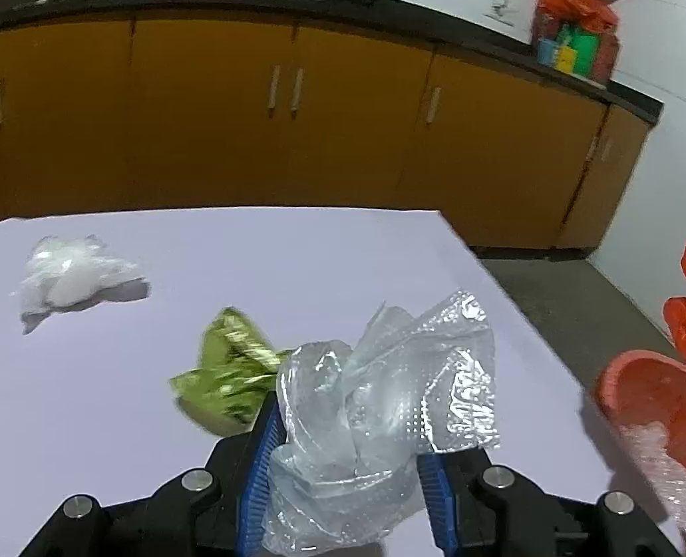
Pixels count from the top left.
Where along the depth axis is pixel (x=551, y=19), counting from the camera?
About 1364mm.
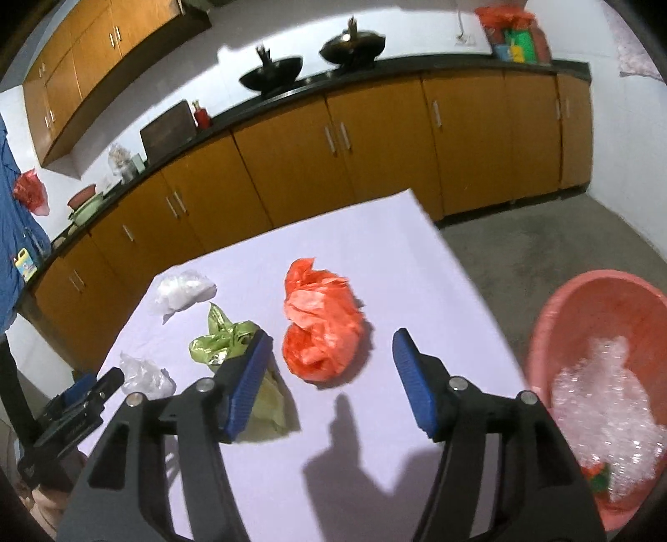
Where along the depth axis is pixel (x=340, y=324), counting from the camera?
About 177mm.
